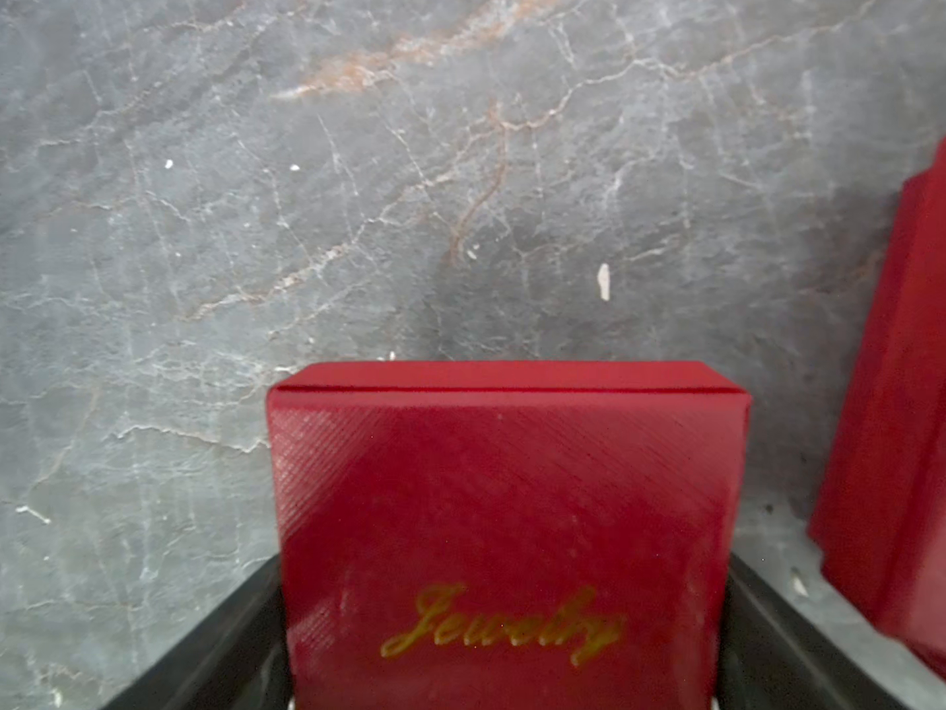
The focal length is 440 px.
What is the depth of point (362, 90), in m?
0.13
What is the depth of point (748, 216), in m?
0.11
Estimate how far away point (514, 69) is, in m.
0.12
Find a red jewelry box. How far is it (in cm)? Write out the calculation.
Location: (502, 533)
Edge pixels: (280, 539), (729, 539)
Size in the image = 729 − 280 = 449 px
Physical size ≈ 7.5 cm
Distance from the camera = focal length × physical size / size in the image = 440 × 7.5 / 449 = 7.3 cm
